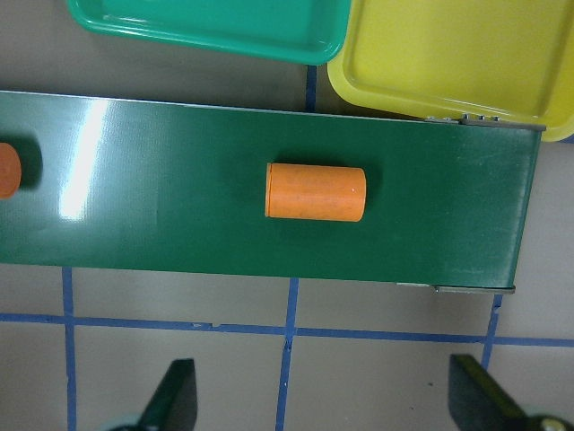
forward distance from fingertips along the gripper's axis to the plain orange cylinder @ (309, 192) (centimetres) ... 17.9
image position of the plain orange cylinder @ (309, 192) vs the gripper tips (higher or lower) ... higher
